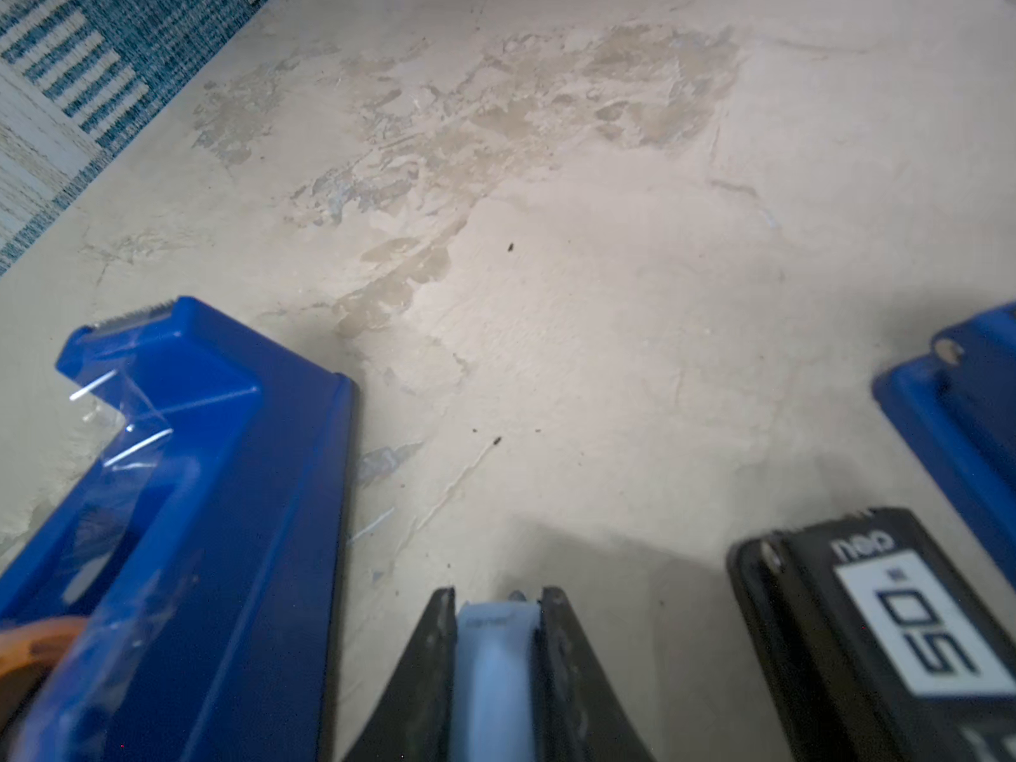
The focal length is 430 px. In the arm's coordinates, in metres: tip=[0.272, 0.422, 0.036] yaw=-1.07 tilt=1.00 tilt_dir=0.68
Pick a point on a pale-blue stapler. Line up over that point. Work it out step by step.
Pale-blue stapler: pixel (494, 680)
Spot straight below the gripper: (495, 620)
Error right in the picture ≈ 0.003 m
Error up in the picture ≈ -0.010 m
Picture right, in the arm's axes = (cos(yaw), sin(yaw)) = (cos(-1.07), sin(-1.07)) = (0.480, -0.877)
Picture up, in the arm's axes = (-sin(yaw), cos(yaw)) = (0.877, 0.480)
Move = error right · picture right + error up · picture up = 0.003 · (0.480, -0.877) + (-0.010) · (0.877, 0.480) = (-0.007, -0.007) m
New position = tip + move = (0.272, 0.422) + (-0.007, -0.007) = (0.265, 0.415) m
Length of the move = √((-0.007)² + (-0.007)²) = 0.010 m
Lined up before the move (within 0.02 m)? 0.010 < 0.02, so yes
